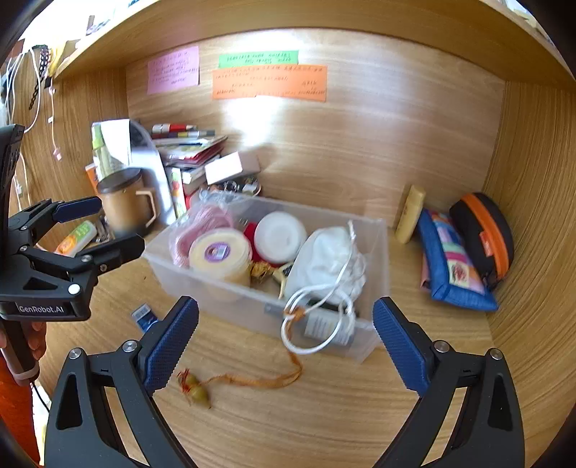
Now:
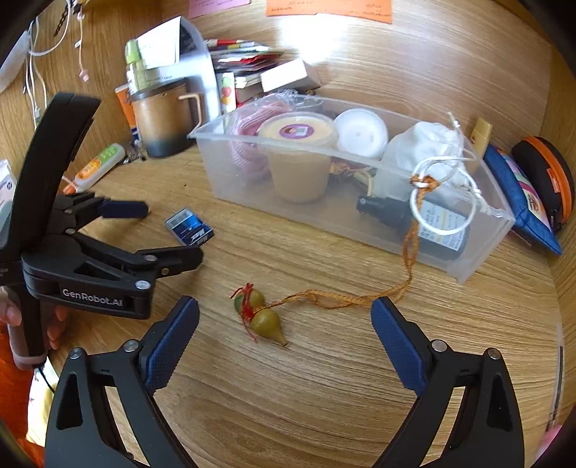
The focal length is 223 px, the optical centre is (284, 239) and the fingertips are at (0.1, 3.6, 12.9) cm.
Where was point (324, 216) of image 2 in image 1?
[243, 315]
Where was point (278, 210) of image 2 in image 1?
[211, 309]
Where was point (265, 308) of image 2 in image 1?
[197, 385]
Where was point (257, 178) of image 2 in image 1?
[197, 279]
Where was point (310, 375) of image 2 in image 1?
[227, 427]
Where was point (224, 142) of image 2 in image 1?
[164, 266]
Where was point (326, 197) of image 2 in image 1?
[246, 299]
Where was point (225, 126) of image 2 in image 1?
[167, 247]
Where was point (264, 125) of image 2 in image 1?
[194, 245]
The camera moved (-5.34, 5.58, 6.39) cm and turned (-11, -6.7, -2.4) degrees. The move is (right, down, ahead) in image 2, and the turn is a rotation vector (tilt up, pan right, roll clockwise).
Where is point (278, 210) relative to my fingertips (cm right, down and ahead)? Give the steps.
Match in image 1: (211, 309)
Lens distortion: too large to triangulate
Depth by eye ≈ 19.1 cm
Right of the camera = (x − centre x) × depth ÷ focal length = (278 − 284) × 19.1 ÷ 223 = -0.5 cm
Down from the camera = (y − centre y) × depth ÷ focal length = (210 − 239) × 19.1 ÷ 223 = -2.5 cm
Offset = (right, down, depth) − fingertips = (-0.5, -2.5, 19.1) − (0.1, 3.6, 12.9) = (-0.6, -6.1, 6.2) cm
Between the fingers? no
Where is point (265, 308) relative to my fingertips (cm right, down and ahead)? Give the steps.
Match in image 1: (197, 385)
Lens distortion: too large to triangulate
Depth by eye ≈ 12.6 cm
Right of the camera = (x − centre x) × depth ÷ focal length = (265 − 284) × 12.6 ÷ 223 = -1.1 cm
Down from the camera = (y − centre y) × depth ÷ focal length = (308 − 239) × 12.6 ÷ 223 = 3.9 cm
Offset = (right, down, depth) − fingertips = (-1.1, 3.9, 12.6) − (0.1, 3.6, 12.9) = (-1.2, 0.3, -0.3) cm
Between the fingers? yes
